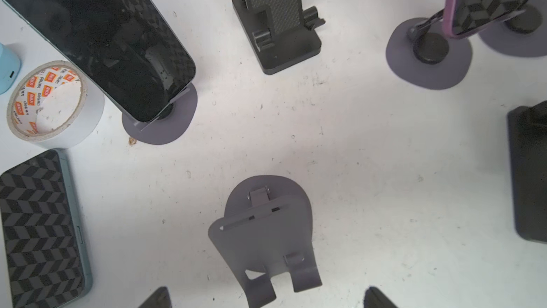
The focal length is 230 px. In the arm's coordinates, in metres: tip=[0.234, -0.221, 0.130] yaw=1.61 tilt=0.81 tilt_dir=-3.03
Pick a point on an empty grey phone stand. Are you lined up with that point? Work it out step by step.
Empty grey phone stand: pixel (262, 241)
Spot straight below the gripper: (267, 281)
Gap right in the picture ~ -0.001 m
Gap up in the picture ~ 0.024 m
Picture right, in the arm's axes = (cos(yaw), sin(yaw)) = (cos(1.61), sin(1.61)) = (-0.039, 0.999)
Picture up, in the arm's axes = (-sin(yaw), cos(yaw)) = (-0.999, -0.039)
Move = gap right * picture right + gap up * picture up = -0.001 * (-0.039, 0.999) + 0.024 * (-0.999, -0.039) = (-0.024, -0.002) m
Target = tip + move = (0.234, -0.221) + (-0.024, -0.002) = (0.210, -0.223) m
Distance to move = sqrt((-0.024)**2 + (-0.002)**2) = 0.024 m
Lined up (within 0.02 m)? 0.024 >= 0.02, so no
